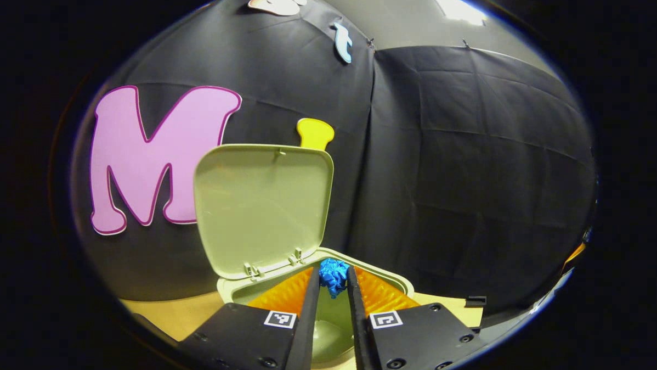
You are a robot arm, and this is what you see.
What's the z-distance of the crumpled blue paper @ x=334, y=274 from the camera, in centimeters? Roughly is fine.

Approximately 13 cm

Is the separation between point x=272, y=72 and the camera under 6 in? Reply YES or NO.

NO

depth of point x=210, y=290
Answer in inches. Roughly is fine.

Approximately 12 in

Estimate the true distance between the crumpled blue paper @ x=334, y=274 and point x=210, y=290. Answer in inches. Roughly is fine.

Approximately 17 in

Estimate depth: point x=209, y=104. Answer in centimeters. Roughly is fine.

Approximately 24 cm

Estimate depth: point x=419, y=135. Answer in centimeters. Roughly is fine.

Approximately 69 cm

